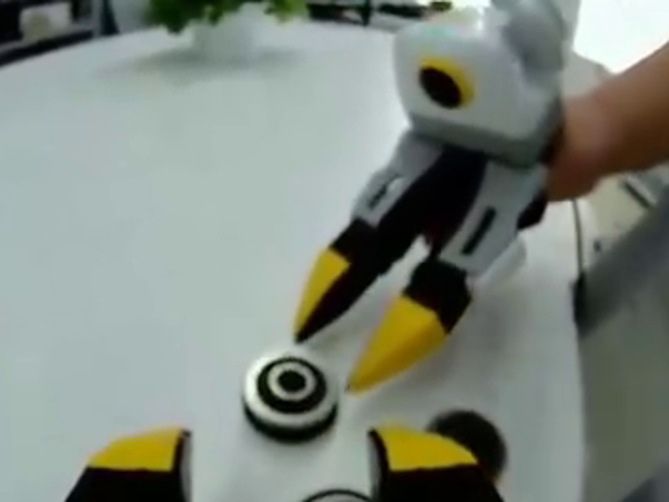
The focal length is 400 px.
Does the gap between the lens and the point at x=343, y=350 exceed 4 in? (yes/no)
yes

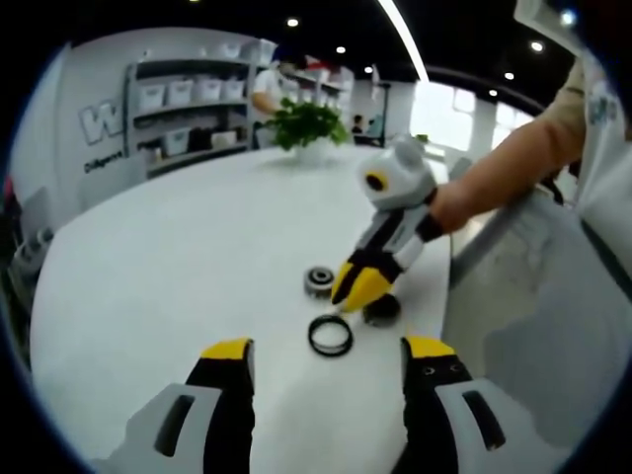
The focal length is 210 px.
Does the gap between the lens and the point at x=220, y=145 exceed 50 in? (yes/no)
yes

